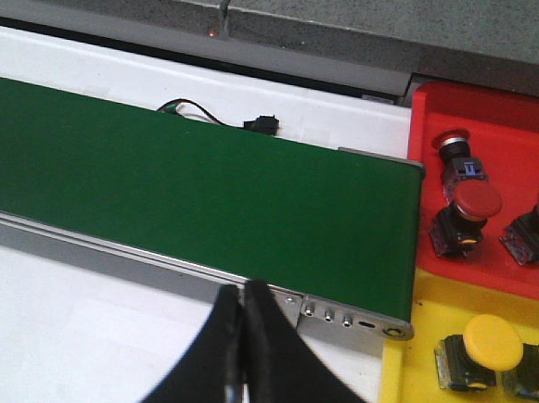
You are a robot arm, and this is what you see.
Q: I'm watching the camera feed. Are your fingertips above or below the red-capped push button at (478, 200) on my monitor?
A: In the picture, the fingertips are below the red-capped push button at (478, 200).
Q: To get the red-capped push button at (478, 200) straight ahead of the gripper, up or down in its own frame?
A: It's down in the gripper's frame.
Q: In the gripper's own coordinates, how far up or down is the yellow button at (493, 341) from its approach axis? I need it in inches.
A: The gripper should go 5.1 inches down.
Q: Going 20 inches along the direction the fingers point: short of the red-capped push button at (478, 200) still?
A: no
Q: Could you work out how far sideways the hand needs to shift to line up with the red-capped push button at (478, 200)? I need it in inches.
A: Estimate: 7.5 inches to the right.
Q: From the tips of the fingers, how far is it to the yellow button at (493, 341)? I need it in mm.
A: Estimated at 263 millimetres.
